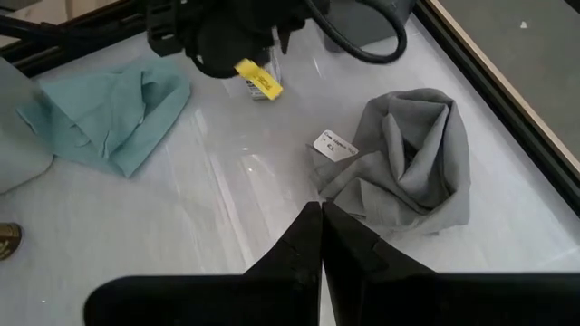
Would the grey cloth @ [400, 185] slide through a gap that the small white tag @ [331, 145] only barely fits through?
no
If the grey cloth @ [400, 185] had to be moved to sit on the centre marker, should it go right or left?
left
